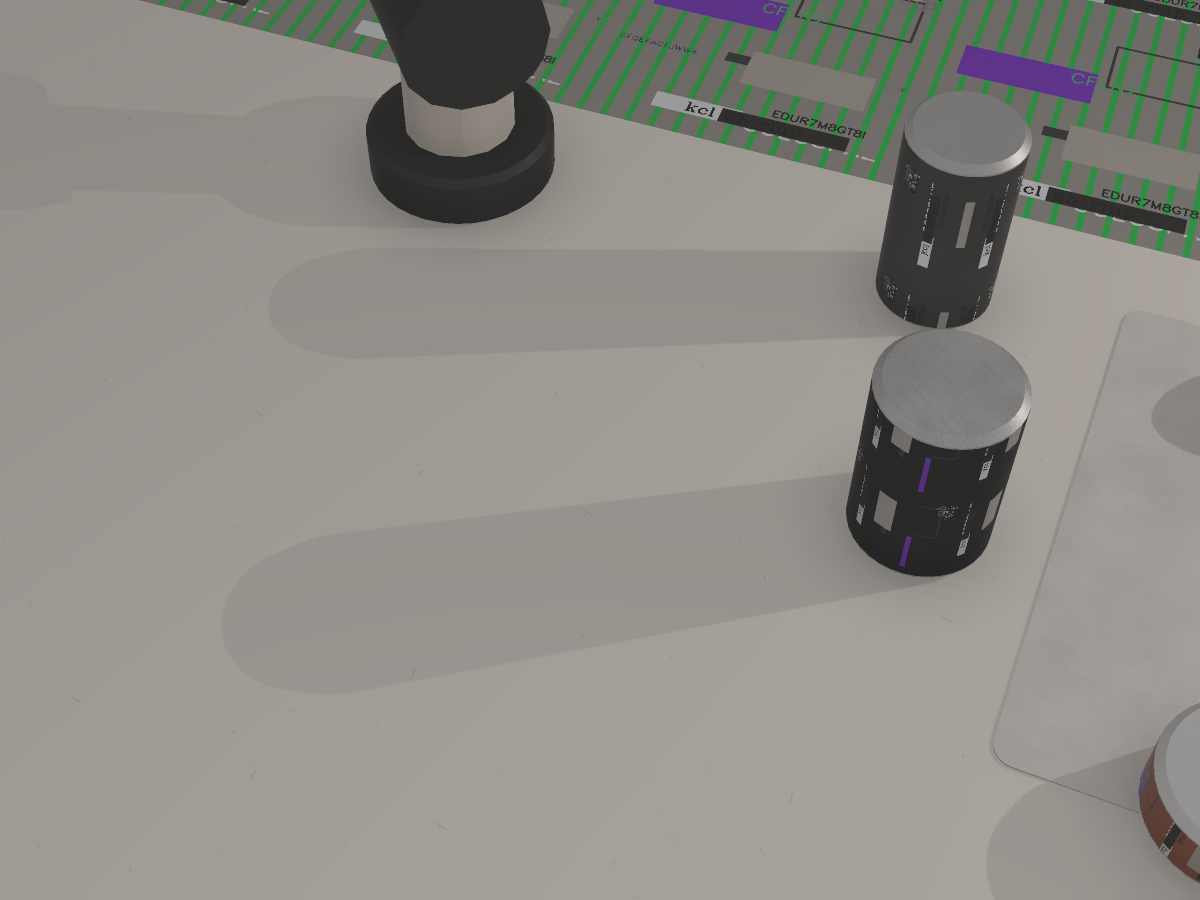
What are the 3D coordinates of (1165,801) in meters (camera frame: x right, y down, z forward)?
(0.246, 0.153, 0.741)

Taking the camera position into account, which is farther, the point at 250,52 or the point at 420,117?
the point at 250,52

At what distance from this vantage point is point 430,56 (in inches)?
36.10

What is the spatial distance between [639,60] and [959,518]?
4.683ft

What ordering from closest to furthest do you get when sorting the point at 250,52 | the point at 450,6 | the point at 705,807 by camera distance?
the point at 705,807 < the point at 450,6 < the point at 250,52

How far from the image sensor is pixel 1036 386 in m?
0.94

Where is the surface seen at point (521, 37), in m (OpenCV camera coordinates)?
(-0.043, -0.225, 0.928)

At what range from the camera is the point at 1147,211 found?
1968mm

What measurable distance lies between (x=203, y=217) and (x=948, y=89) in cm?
131.4

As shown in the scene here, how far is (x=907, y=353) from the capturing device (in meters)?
0.80

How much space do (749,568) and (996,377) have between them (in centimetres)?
15.7

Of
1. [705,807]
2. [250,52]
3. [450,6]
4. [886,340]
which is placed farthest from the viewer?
[250,52]

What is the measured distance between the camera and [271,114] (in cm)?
107.4

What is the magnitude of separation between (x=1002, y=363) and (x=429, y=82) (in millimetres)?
350

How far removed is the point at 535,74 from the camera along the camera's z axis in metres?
2.12

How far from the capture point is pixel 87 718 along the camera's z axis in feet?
2.62

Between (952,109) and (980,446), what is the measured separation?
0.22m

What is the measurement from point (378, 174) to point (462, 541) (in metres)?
0.26

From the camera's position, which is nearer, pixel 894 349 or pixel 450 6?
pixel 894 349

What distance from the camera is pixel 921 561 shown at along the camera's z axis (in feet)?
2.75

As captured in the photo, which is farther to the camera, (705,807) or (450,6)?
(450,6)

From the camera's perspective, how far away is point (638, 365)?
942 mm

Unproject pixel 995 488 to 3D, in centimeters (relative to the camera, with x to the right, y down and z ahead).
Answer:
(18.7, 1.8, 80.6)
